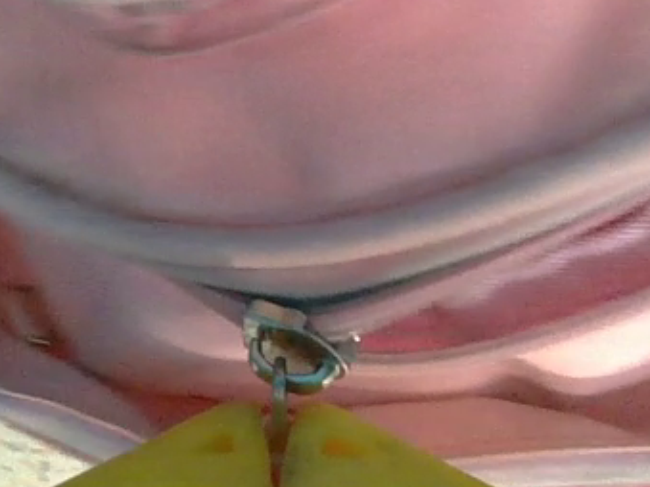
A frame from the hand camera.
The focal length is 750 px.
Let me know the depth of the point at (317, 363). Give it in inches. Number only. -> 3.4
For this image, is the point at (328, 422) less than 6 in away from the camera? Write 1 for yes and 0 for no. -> 1
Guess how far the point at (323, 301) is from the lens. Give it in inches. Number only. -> 3.4
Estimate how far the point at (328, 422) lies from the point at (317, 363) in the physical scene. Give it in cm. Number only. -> 0.7
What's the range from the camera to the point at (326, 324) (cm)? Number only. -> 8.6
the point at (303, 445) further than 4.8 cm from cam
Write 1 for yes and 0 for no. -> 1
